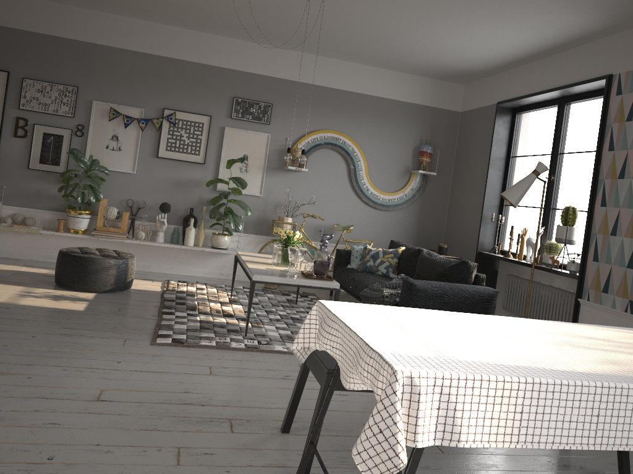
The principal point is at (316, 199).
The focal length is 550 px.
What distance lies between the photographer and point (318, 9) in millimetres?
5345

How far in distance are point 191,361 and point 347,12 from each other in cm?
355

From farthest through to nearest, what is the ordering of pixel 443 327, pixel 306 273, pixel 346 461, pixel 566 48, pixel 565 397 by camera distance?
pixel 566 48 > pixel 306 273 > pixel 346 461 > pixel 443 327 > pixel 565 397

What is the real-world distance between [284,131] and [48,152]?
9.20 ft

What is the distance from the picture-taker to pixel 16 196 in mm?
6314

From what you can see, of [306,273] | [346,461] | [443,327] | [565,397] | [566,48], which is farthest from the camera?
[566,48]

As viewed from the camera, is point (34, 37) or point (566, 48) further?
point (34, 37)

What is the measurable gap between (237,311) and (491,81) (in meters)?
4.29

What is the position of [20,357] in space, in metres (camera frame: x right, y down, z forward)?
(-1.74, 0.93, 3.23)

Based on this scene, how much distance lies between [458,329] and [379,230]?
547 cm

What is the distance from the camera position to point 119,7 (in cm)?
615

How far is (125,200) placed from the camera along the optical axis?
21.6 ft

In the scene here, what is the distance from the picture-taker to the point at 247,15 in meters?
5.81

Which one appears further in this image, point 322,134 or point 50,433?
point 322,134

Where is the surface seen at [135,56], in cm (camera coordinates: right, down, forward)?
(-218, -172, 656)

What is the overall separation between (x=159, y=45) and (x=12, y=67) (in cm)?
165

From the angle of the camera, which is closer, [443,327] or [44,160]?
[443,327]

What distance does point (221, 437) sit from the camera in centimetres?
255

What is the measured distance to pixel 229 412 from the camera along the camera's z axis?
9.35 feet

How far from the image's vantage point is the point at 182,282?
618cm

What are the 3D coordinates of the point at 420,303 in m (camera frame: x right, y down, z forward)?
(0.87, 0.87, 4.56)

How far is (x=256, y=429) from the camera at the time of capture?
106 inches

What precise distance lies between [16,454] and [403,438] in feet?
5.60
